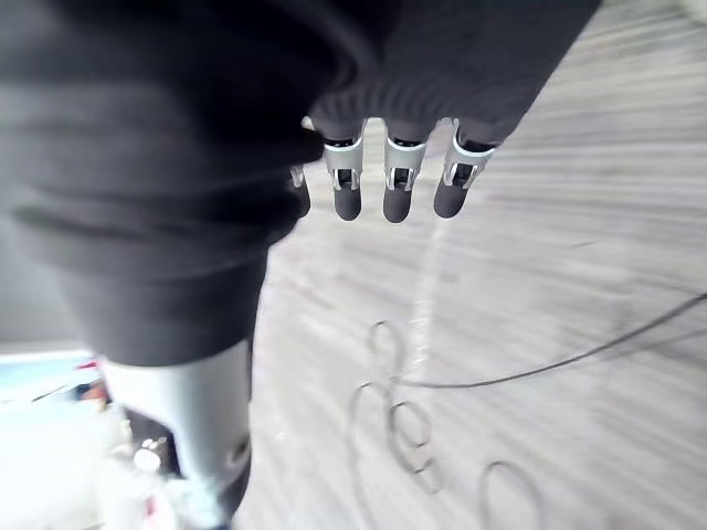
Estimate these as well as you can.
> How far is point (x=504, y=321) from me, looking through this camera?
64.6cm.
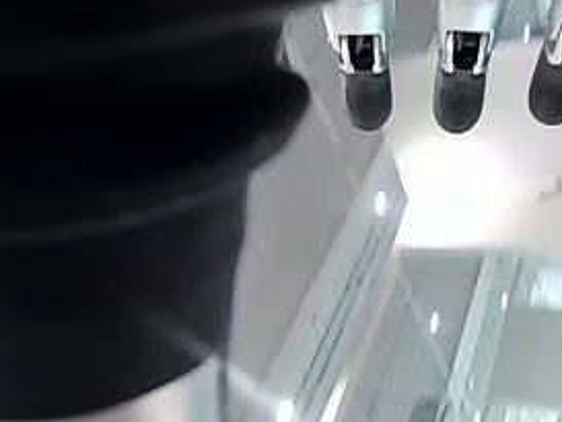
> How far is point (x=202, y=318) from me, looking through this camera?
7.8cm.
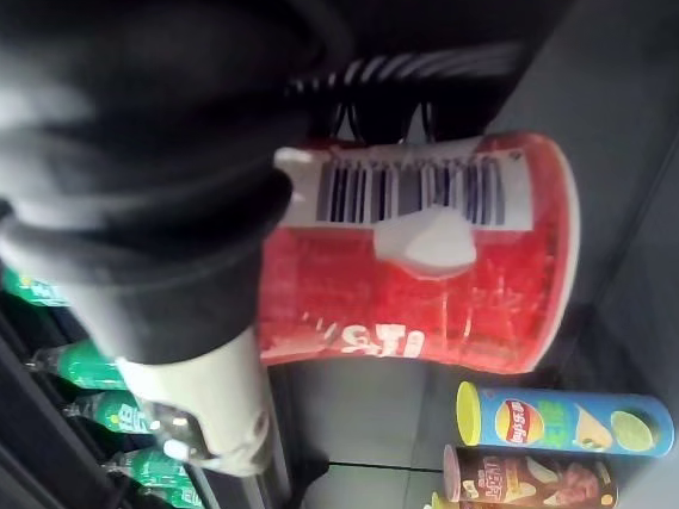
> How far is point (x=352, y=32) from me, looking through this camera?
6.4cm.
